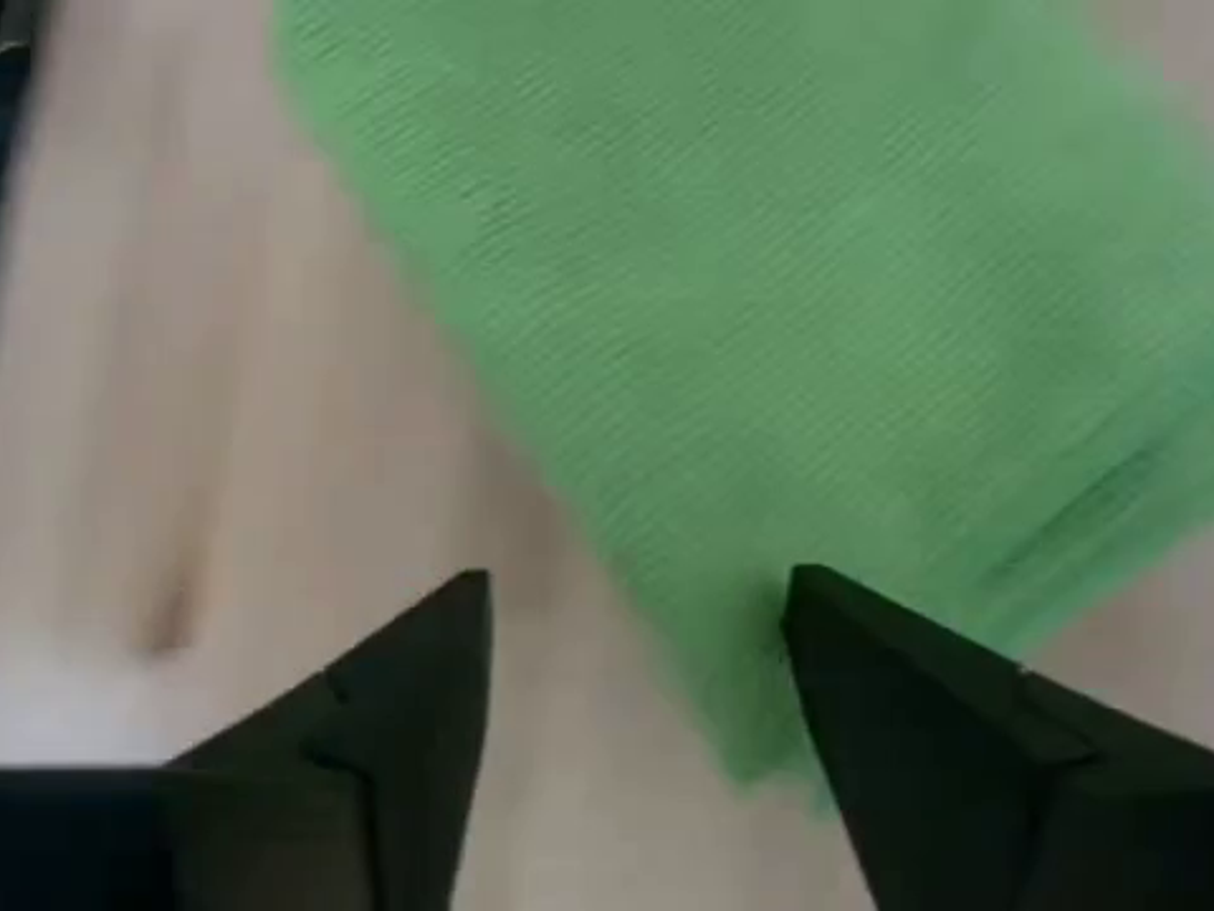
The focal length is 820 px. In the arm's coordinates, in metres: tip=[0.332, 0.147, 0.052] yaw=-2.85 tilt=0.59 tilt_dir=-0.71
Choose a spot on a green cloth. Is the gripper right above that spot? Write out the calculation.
Green cloth: pixel (868, 302)
Going straight down, the gripper lands at: (716, 590)
Offset right in the image ~ 0.031 m
Offset up in the image ~ 0.055 m
Image right, in the arm's axes = (cos(yaw), sin(yaw)) = (cos(-2.85), sin(-2.85)) = (-0.958, -0.287)
Image up, in the arm's axes = (-sin(yaw), cos(yaw)) = (0.287, -0.958)
Move = offset right * image right + offset up * image up = 0.031 * (-0.958, -0.287) + 0.055 * (0.287, -0.958) = (-0.014, -0.062) m
Goal = tip + move = (0.332, 0.147) + (-0.014, -0.062) = (0.318, 0.085) m
Length of the move = sqrt((-0.014)**2 + (-0.062)**2) = 0.064 m
Lined up (within 0.02 m)? 0.064 >= 0.02, so no
